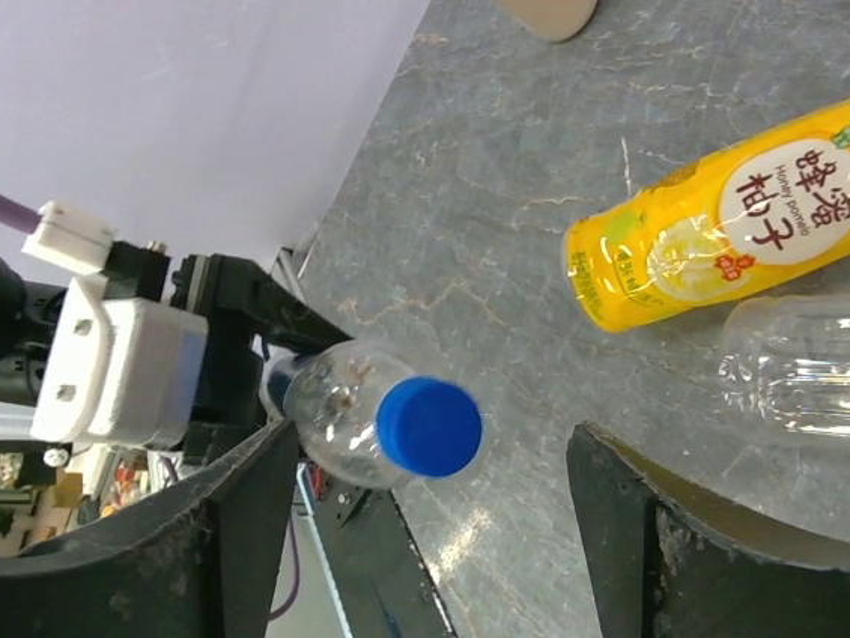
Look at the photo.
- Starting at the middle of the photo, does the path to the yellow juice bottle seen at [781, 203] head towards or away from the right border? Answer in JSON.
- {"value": "towards"}
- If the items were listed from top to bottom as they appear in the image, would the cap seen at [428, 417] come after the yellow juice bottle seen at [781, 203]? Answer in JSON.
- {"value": "yes"}
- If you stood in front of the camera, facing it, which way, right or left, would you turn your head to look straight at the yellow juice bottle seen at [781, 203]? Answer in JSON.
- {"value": "left"}
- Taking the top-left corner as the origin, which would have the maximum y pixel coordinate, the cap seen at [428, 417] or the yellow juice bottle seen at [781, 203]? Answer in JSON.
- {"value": "the cap"}
